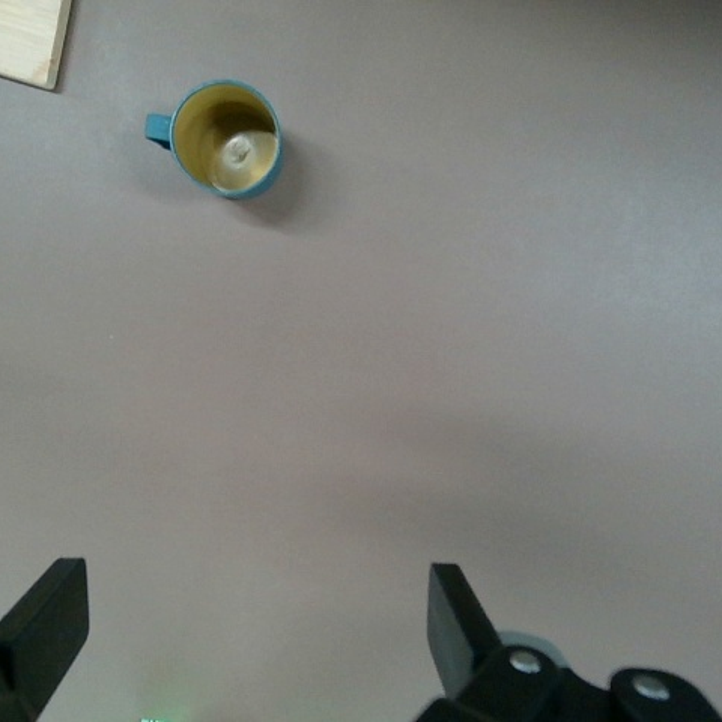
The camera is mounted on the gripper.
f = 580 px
<question>Which word, left or right, makes 'the handle located at (158, 124) is not to the ___ of the gripper' true from the camera's view?</question>
<answer>Right</answer>
<question>To push the cup located at (223, 134) aside, should the gripper travel along the right or left part of the frame?</question>
<answer>Left</answer>
